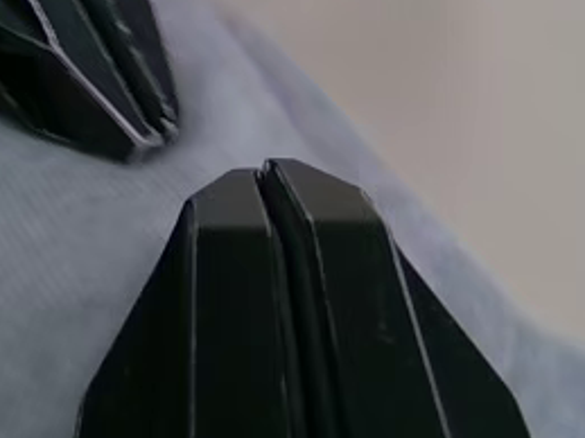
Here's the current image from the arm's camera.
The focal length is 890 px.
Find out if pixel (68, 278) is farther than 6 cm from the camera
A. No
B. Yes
B
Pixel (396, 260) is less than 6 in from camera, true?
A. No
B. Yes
B
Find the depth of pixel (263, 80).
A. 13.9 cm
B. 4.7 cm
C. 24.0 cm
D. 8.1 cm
A
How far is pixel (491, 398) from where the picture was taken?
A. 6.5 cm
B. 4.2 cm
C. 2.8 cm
A
